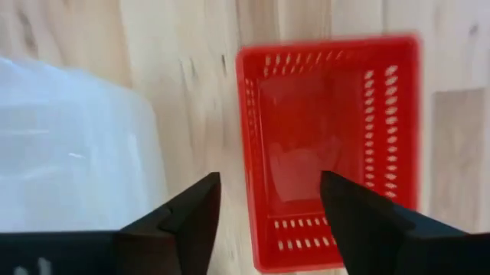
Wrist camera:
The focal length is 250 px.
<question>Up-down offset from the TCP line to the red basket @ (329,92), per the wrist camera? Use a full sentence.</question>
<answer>Relative to where the jaws point in the wrist view, the red basket is 0.021 metres up.</answer>
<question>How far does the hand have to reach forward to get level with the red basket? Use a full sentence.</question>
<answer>Ignoring sideways offset, the red basket is ahead of the fingertips along the gripper's pointing direction by 0.121 metres.</answer>
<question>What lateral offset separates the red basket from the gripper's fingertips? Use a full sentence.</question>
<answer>The lateral shift required before the jaws line up with the red basket is 0.061 metres right.</answer>
